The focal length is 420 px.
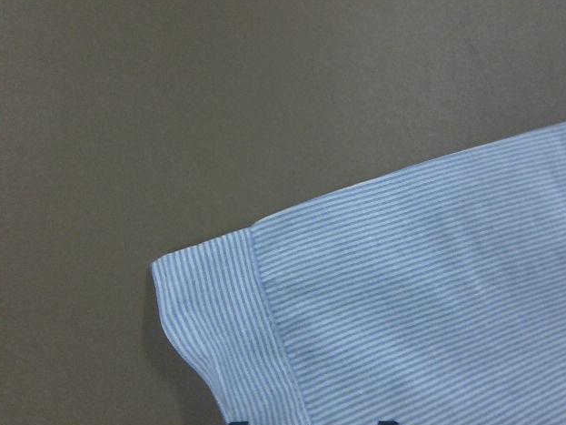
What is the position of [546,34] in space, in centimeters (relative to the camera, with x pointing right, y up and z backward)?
(14.8, 10.0, -23.6)

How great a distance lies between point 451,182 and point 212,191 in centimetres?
11.5

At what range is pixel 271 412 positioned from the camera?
16.2 cm

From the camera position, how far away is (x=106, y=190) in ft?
0.604

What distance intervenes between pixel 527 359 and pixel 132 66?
0.742 ft

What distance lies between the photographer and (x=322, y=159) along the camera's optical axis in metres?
0.202

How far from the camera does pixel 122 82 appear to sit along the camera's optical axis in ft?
0.640

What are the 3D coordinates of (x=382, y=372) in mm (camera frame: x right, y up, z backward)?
(42, -68, -178)

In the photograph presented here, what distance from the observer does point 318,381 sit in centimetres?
17.2

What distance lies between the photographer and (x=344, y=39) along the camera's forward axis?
0.711 ft

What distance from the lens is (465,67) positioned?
8.80 inches

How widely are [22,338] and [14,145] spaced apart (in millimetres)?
82

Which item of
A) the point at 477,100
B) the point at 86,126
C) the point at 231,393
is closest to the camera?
the point at 231,393

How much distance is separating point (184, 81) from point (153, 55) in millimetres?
19

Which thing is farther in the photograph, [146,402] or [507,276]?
[507,276]

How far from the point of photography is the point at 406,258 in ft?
0.633

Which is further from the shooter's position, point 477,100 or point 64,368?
point 477,100

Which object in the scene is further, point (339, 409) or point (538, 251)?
point (538, 251)

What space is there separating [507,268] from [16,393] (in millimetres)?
218

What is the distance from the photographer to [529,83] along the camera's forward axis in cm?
22.7

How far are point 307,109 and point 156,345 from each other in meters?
0.127

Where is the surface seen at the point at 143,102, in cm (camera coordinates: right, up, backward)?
(-6.4, 5.1, -19.5)

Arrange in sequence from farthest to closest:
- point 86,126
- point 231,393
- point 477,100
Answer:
point 477,100, point 86,126, point 231,393
